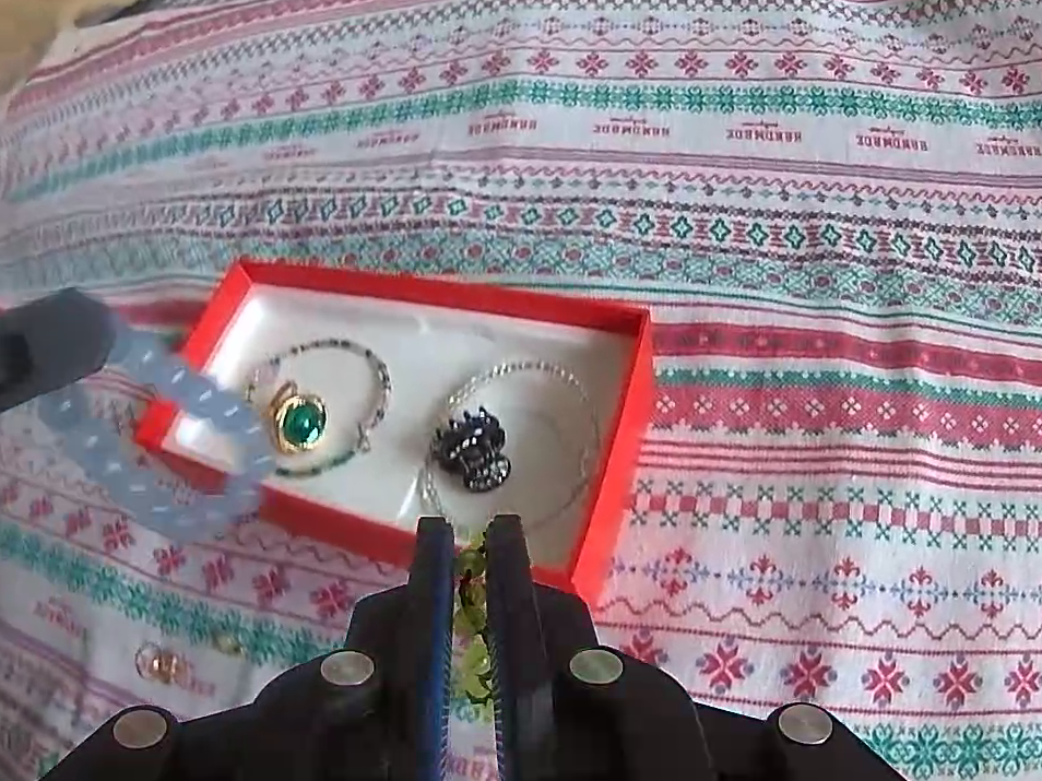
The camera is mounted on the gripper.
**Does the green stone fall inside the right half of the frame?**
No

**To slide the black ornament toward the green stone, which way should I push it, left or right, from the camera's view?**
Left

